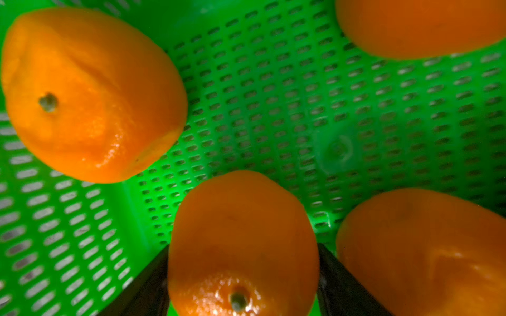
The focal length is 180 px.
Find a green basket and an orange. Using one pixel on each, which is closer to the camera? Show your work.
Green basket: pixel (352, 125), depth ≈ 10.2 cm
Orange: pixel (97, 103), depth ≈ 7.0 cm
Depths: 7.0 < 10.2
Answer: orange
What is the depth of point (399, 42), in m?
0.075
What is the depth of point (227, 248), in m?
0.064
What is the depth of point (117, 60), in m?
0.071
